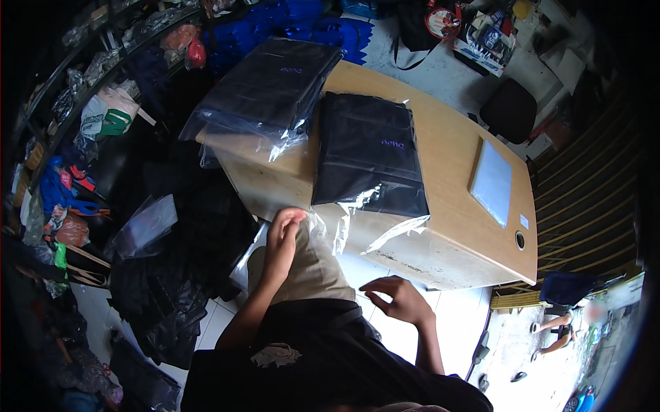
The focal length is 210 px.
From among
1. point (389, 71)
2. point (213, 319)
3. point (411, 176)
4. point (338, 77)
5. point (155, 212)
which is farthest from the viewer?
point (389, 71)

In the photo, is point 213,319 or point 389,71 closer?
point 213,319

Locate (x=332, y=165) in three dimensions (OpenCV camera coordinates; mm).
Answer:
(11, -105, 435)

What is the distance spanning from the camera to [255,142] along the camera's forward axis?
1.491 ft

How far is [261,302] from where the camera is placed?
0.350 meters

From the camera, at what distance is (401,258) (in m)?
0.826

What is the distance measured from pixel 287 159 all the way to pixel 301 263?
287 mm

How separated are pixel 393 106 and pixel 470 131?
377mm

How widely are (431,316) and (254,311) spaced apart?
0.337m

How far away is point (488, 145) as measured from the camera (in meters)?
0.602

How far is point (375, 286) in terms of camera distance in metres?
0.373

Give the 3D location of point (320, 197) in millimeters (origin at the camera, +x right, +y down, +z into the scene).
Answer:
(-14, -35, 415)

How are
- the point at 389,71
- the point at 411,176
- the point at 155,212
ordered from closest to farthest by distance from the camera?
the point at 411,176 → the point at 155,212 → the point at 389,71

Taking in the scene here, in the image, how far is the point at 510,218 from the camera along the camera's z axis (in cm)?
50.5

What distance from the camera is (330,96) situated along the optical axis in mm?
527

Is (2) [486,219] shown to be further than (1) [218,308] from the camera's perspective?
No

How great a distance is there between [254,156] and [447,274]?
0.837 meters

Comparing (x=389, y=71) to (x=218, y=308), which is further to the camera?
(x=389, y=71)

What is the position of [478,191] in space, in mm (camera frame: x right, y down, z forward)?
(451, -73, 515)

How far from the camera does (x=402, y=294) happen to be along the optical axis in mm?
344

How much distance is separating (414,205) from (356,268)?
0.822 metres

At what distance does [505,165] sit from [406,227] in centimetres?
58.4

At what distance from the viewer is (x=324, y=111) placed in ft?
1.661
